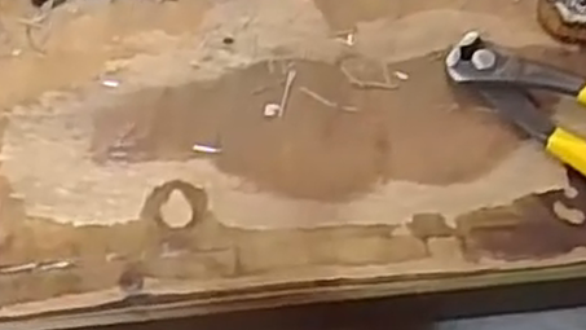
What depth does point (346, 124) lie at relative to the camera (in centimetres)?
43.4

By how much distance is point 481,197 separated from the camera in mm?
407

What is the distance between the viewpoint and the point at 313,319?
42.52 inches

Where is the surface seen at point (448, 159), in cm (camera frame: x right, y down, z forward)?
(6.7, -0.2, 41.9)

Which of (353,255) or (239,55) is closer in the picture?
(353,255)

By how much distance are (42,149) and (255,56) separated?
0.337 feet

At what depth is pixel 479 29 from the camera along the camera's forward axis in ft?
1.492

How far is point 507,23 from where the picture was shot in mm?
454

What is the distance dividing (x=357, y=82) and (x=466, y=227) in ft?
0.287

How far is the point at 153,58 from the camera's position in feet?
1.495

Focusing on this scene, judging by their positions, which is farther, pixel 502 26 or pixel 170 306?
pixel 502 26

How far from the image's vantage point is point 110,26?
467 mm

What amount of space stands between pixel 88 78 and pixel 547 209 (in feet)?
0.699

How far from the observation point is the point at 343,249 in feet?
1.317

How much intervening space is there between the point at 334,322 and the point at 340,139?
0.661m

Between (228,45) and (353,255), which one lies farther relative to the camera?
(228,45)

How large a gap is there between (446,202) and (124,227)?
5.30 inches

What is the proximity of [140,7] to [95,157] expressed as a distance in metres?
0.083

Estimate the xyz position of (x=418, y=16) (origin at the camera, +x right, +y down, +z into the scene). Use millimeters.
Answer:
(60, -71, 460)

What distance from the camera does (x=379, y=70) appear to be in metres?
0.446

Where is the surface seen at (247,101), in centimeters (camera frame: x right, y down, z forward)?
(-2.0, -2.9, 44.4)
